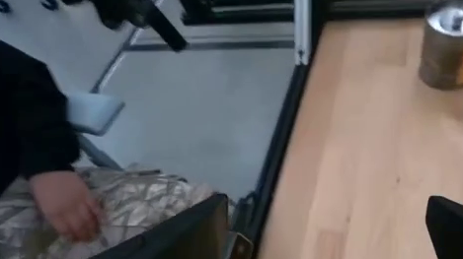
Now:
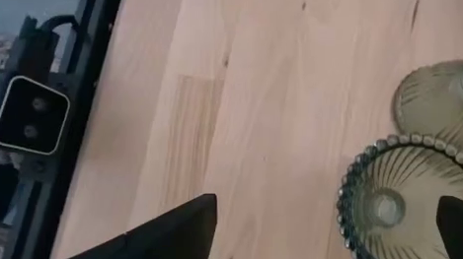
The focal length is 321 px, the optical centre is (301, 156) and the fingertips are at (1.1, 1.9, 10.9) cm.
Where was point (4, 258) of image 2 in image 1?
out of view
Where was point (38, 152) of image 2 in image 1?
out of view
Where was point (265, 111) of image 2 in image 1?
[377, 254]
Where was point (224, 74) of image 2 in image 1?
[347, 228]
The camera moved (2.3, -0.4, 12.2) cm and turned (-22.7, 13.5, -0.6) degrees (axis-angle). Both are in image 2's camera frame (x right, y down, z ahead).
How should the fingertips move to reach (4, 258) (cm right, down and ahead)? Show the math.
Match in image 1: out of view, so can't triangulate
Estimated depth ≈ 21.3 cm
Right of the camera ≈ -19.9 cm
Down from the camera ≈ 6.9 cm
Offset = (right, down, depth) − fingertips = (-19.9, 6.9, 21.3) − (1.1, 1.9, 10.9) = (-21.0, 5.0, 10.4) cm
Between the fingers? no
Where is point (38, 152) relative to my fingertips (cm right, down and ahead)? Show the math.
Match in image 1: out of view, so can't triangulate
Estimated depth ≈ 20.4 cm
Right of the camera ≈ -16.9 cm
Down from the camera ≈ -0.3 cm
Offset = (right, down, depth) − fingertips = (-16.9, -0.3, 20.4) − (1.1, 1.9, 10.9) = (-18.0, -2.2, 9.5) cm
Between the fingers? no
